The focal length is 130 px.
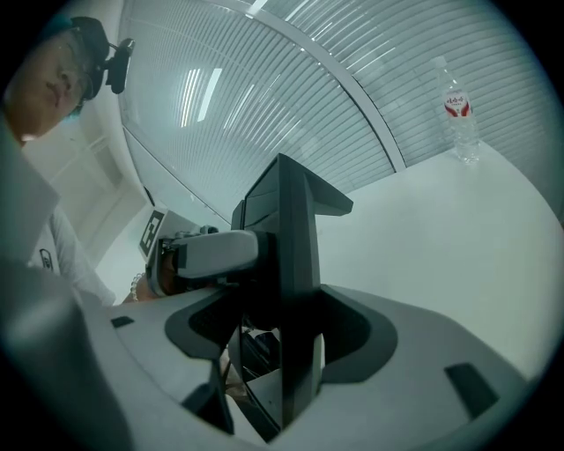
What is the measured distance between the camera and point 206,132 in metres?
0.501

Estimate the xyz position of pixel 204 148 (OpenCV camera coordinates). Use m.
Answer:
(-0.397, -0.383, 0.575)

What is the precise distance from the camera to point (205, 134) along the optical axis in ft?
1.668

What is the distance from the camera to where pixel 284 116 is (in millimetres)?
368

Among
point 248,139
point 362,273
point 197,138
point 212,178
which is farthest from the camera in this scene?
point 212,178

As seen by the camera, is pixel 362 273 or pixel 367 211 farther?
pixel 367 211

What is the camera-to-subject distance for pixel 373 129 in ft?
0.959

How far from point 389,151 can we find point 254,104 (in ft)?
1.480

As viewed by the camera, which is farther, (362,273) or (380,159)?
(380,159)

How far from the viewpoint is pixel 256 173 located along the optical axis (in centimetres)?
59.3

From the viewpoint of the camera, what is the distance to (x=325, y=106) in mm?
302

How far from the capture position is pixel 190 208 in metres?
1.187

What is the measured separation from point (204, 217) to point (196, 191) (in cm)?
34.5

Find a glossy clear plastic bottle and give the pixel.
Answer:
[457, 109]

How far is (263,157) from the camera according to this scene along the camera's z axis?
514 millimetres

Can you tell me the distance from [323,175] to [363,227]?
0.262m

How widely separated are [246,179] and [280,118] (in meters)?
0.344

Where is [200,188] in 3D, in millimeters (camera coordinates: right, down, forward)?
(-587, -251, 853)
